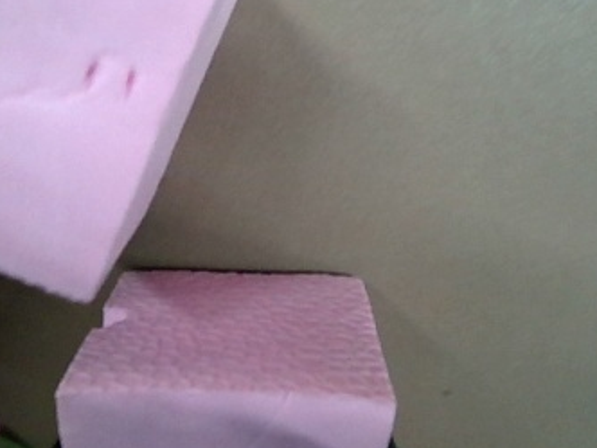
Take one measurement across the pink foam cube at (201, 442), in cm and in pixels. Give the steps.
Real size ≈ 5.7 cm
Edges: (62, 442), (387, 442)
Size in the image = 387 - 62 = 325 px
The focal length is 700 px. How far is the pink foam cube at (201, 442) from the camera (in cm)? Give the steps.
Depth = focal length × real size / size in the image = 700 × 5.7 / 325 = 12.3 cm
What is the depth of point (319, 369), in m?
0.13
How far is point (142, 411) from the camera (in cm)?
11.9
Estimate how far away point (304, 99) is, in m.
0.17
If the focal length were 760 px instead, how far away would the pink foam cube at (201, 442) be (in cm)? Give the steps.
Depth = focal length × real size / size in the image = 760 × 5.7 / 325 = 13.3 cm
